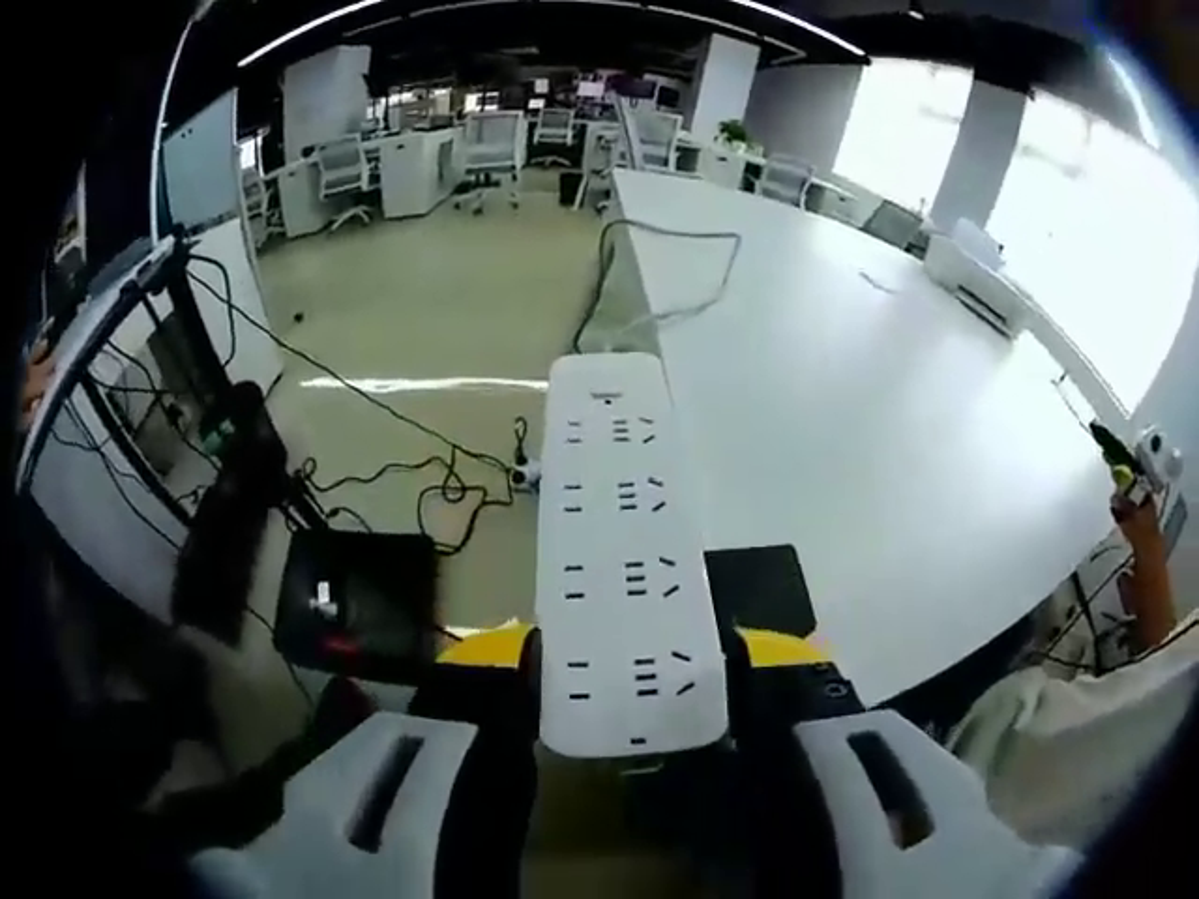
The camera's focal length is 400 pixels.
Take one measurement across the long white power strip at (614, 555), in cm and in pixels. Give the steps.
True size ≈ 7.1 cm
Opposite edges: (538, 558), (701, 552)
Size in pixels = √((701 - 538)² + (558 - 552)²) = 163 px
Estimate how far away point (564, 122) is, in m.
3.67
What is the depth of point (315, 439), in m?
1.03
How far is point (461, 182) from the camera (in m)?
3.03
